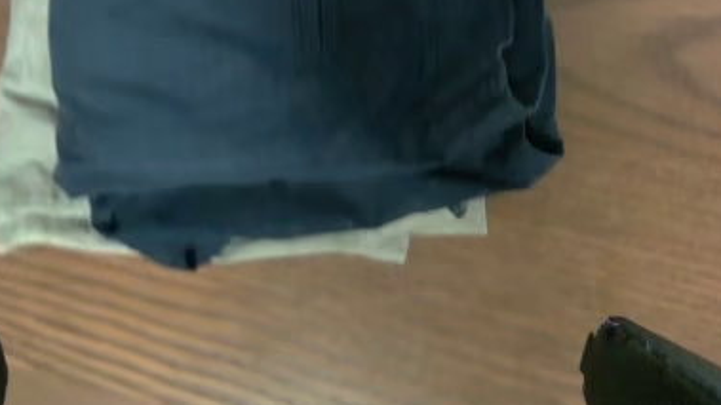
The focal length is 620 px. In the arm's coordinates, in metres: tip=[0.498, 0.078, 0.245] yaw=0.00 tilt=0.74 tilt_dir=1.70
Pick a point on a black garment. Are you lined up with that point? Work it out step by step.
Black garment: at (301, 33)
Going straight down, the gripper lands at: (346, 324)
Gap right in the picture ≈ -0.017 m
Gap up in the picture ≈ 0.134 m
Picture right, in the arm's axes = (cos(yaw), sin(yaw)) = (cos(0.00), sin(0.00)) = (1.000, 0.000)
Picture up, in the arm's axes = (-sin(yaw), cos(yaw)) = (0.000, 1.000)
Move = gap right × picture right + gap up × picture up = -0.017 × (1.000, 0.000) + 0.134 × (0.000, 1.000) = (-0.017, 0.134) m
New position = tip + move = (0.498, 0.078) + (-0.017, 0.134) = (0.481, 0.212) m
Distance to move = √((-0.017)² + 0.134²) = 0.135 m
Lined up (within 0.02 m)? 0.135 ≥ 0.02, so no
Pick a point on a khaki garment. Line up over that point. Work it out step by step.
Khaki garment: at (35, 217)
Going straight down, the gripper lands at: (346, 324)
Gap right in the picture ≈ -0.167 m
Gap up in the picture ≈ 0.053 m
Picture right, in the arm's axes = (cos(yaw), sin(yaw)) = (cos(0.00), sin(0.00)) = (1.000, 0.000)
Picture up, in the arm's axes = (-sin(yaw), cos(yaw)) = (0.000, 1.000)
Move = gap right × picture right + gap up × picture up = -0.167 × (1.000, 0.000) + 0.053 × (0.000, 1.000) = (-0.167, 0.053) m
New position = tip + move = (0.498, 0.078) + (-0.167, 0.053) = (0.331, 0.131) m
Distance to move = √((-0.167)² + 0.053²) = 0.175 m
Lined up to begin with (within 0.02 m)? 0.175 ≥ 0.02, so no
